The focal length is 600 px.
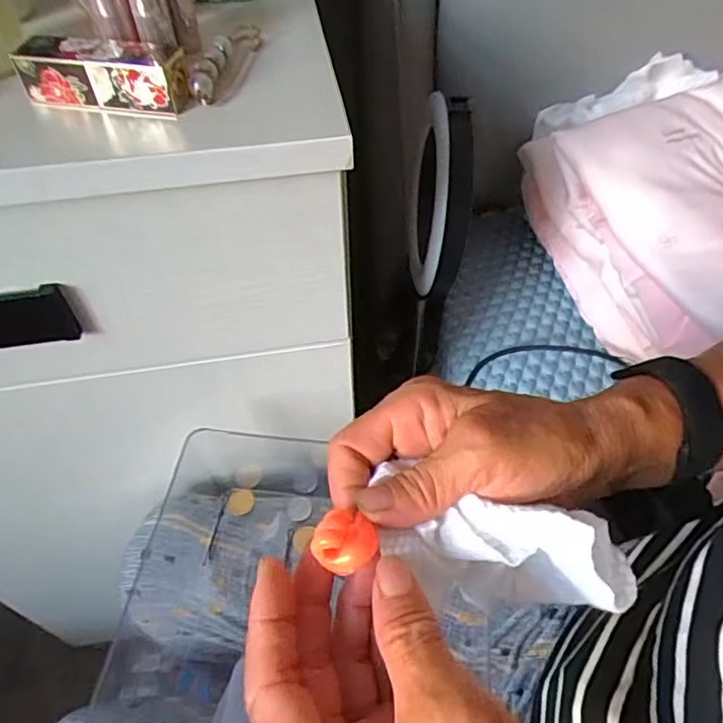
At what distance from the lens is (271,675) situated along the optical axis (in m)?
0.20

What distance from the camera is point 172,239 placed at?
0.31m

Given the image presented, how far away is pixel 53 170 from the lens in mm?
263

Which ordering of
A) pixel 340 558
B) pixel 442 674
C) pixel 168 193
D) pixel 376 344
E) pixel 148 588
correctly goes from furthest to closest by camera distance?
1. pixel 376 344
2. pixel 148 588
3. pixel 168 193
4. pixel 340 558
5. pixel 442 674

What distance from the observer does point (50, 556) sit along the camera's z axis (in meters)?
0.57

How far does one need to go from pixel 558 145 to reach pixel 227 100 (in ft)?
1.13

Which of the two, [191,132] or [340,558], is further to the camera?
[191,132]

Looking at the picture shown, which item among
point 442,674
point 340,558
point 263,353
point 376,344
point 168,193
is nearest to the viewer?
point 442,674

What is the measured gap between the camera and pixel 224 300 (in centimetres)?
35.3

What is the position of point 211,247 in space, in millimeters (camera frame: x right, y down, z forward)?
(-79, -60, 319)

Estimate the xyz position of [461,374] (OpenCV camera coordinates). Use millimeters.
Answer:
(100, 13, 599)

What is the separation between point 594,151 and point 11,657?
36.61 inches

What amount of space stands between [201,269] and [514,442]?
0.19m

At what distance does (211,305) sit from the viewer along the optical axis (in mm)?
355

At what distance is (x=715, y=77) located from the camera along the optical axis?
553mm

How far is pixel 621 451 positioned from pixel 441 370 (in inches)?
14.27

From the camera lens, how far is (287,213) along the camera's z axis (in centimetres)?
30.7

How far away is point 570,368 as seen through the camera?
0.58 metres

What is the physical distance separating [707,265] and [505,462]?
32.2 cm

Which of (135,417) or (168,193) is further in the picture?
(135,417)

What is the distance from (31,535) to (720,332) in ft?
1.93

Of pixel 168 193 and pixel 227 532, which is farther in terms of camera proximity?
pixel 227 532

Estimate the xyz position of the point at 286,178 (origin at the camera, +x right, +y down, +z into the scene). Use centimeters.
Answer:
(-3.5, -8.7, 28.5)
